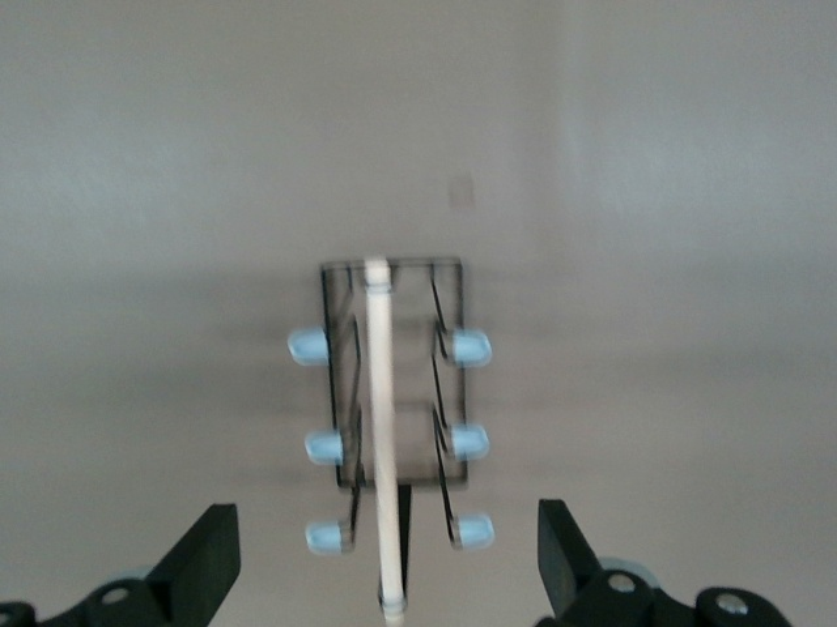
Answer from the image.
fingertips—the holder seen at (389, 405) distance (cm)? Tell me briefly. Approximately 15.1 centimetres.
